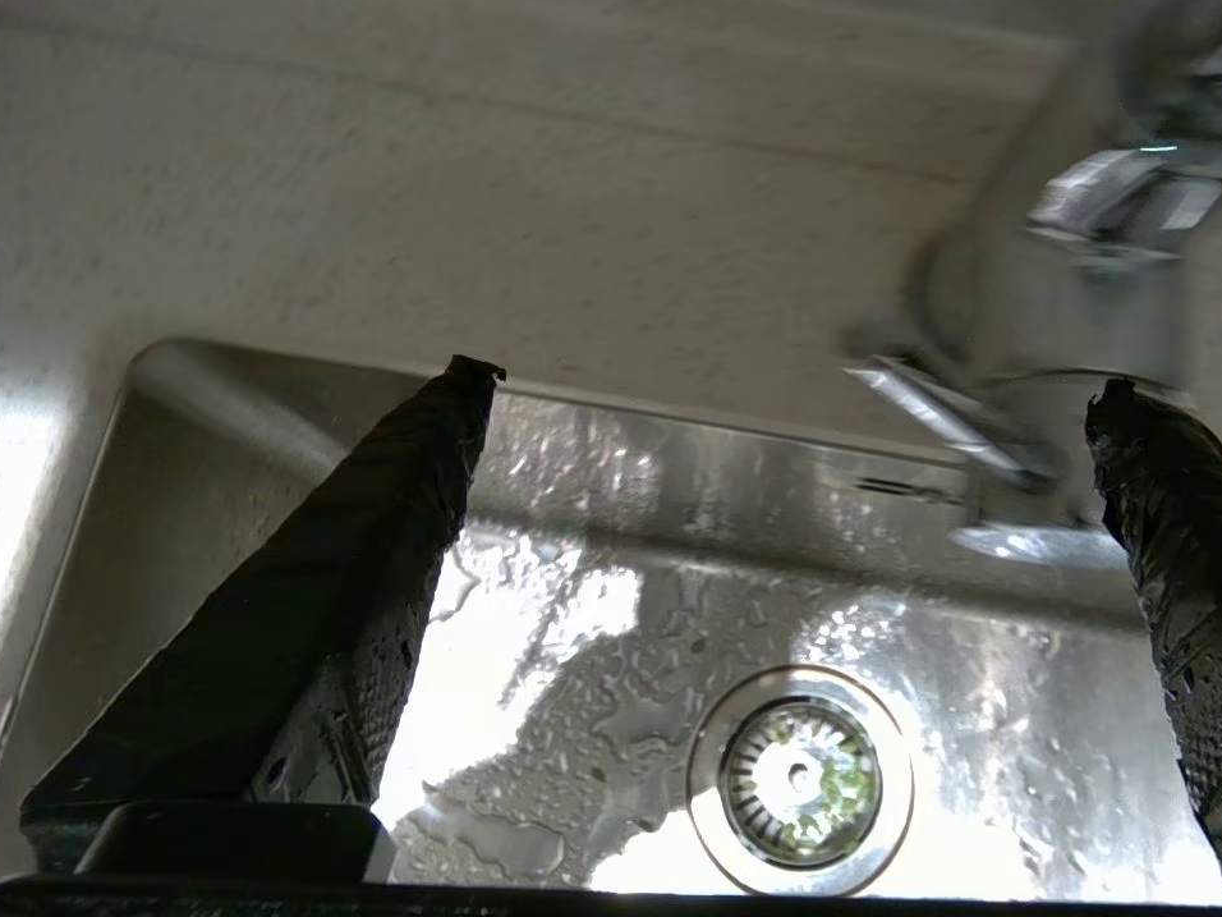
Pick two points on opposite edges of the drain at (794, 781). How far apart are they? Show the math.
True span: about 11.2 cm
Endpoints: (690, 781), (912, 781)
Span in pixels = 912 - 690 = 222 px
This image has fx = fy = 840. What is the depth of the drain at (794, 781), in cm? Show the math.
Distance from the camera = focal length * true span / span in pixels = 840 * 11.2 / 222 = 42.4 cm
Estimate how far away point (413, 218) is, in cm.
24.8
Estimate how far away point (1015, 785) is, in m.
0.424
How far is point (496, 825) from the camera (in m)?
0.404
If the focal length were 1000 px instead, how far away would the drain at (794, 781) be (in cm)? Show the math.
Distance from the camera = focal length * true span / span in pixels = 1000 * 11.2 / 222 = 50.5 cm
